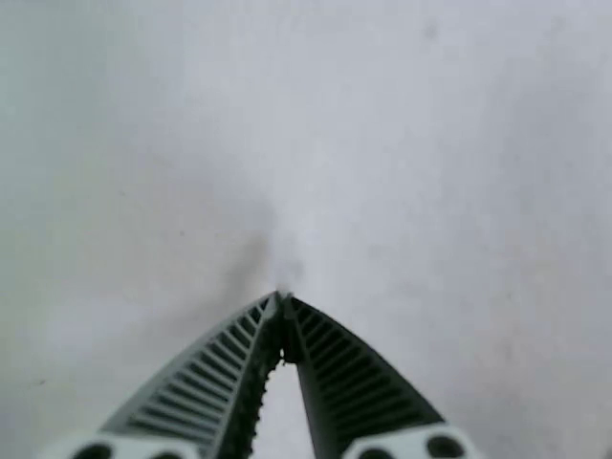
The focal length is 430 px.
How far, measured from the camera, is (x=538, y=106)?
5.00 inches

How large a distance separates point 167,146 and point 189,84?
19 millimetres

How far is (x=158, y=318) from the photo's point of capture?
0.134 metres

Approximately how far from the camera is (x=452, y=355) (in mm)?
137

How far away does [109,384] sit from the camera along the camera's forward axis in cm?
13.7

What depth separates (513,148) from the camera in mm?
129

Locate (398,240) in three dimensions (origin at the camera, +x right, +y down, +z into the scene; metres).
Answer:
(0.031, 0.005, 0.132)

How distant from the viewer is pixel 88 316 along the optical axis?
13.4 centimetres

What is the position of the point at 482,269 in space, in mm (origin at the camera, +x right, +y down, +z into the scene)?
(57, 14, 133)

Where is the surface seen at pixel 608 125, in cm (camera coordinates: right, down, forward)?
(9.2, -2.9, 12.7)

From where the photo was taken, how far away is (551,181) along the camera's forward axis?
5.13 inches

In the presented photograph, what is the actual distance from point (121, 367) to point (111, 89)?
85 millimetres

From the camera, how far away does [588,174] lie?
0.130 metres

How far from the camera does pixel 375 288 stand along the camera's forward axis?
0.134 meters

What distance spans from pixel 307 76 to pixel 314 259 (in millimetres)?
54

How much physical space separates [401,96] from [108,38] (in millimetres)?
87

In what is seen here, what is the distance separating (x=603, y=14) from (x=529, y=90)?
0.033 m

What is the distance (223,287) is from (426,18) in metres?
0.099
